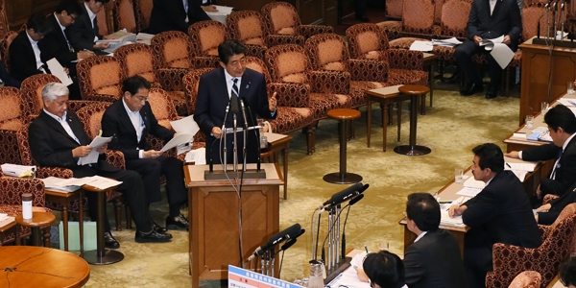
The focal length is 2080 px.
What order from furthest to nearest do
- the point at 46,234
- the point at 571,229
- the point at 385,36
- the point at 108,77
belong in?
the point at 385,36 > the point at 108,77 > the point at 46,234 > the point at 571,229

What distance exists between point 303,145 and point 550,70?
263cm

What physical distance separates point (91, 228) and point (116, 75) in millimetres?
4171

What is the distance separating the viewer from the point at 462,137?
71.7 ft

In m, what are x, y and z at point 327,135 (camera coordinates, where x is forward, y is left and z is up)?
(22.19, -0.42, 0.09)

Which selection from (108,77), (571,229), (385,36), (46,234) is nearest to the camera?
(571,229)

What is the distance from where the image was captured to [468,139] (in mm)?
21687

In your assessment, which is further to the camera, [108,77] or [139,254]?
[108,77]

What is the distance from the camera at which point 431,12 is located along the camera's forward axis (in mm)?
26797

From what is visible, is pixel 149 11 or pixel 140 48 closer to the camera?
pixel 140 48

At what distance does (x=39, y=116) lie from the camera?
15781 mm

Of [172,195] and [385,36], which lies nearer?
[172,195]

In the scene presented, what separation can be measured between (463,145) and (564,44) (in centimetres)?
145

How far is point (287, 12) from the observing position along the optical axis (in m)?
25.9

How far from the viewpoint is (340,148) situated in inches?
746

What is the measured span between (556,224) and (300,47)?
31.0 ft

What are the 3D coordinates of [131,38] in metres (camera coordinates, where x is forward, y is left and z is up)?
(22.91, 1.73, 1.16)

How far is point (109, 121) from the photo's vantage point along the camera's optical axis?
648 inches

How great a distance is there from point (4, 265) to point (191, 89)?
6.85 meters

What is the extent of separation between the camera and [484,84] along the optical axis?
26.4 m

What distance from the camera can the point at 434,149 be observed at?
21.1 metres

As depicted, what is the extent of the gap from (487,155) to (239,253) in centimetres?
186

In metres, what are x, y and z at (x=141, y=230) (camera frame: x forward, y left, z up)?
(16.17, 1.14, -0.67)
